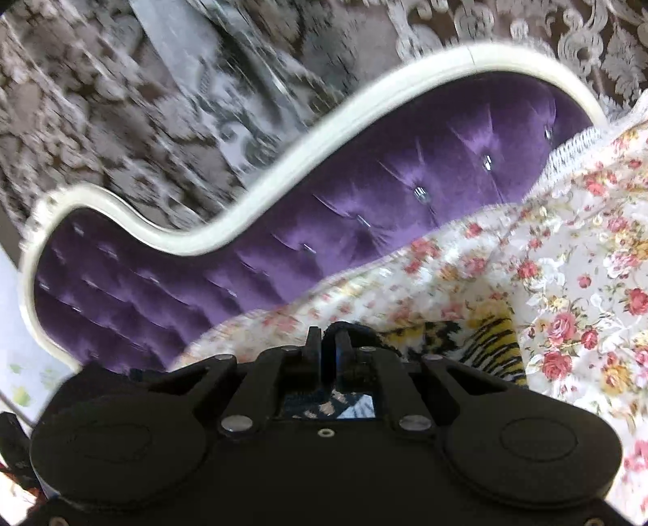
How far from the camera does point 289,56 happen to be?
25.3 centimetres

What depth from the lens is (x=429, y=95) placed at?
296 mm

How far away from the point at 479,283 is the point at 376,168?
0.181 metres

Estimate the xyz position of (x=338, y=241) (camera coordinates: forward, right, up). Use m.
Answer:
(0.400, 0.014, 0.031)

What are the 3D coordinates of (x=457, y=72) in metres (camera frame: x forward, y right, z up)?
(0.276, 0.151, 0.225)

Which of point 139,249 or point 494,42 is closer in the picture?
point 494,42

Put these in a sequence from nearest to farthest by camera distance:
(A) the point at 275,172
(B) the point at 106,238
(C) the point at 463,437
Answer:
1. (C) the point at 463,437
2. (A) the point at 275,172
3. (B) the point at 106,238

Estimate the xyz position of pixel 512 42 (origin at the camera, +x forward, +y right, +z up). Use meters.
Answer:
(0.243, 0.229, 0.276)

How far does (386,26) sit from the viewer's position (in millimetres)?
273

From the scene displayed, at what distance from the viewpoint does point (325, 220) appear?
39.3cm

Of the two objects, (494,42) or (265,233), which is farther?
(265,233)

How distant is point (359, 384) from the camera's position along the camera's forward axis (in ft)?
0.296

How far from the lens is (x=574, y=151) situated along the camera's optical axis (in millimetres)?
248

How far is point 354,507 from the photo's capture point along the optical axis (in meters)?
0.036

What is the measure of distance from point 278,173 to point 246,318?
243mm

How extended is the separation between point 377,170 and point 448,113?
0.112m

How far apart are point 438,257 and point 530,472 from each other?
0.290 meters

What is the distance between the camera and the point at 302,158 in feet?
1.250

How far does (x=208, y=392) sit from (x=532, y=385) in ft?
0.612

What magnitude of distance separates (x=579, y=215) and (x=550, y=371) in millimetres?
165

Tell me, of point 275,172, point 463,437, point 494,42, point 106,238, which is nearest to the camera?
point 463,437

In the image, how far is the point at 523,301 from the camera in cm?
20.2
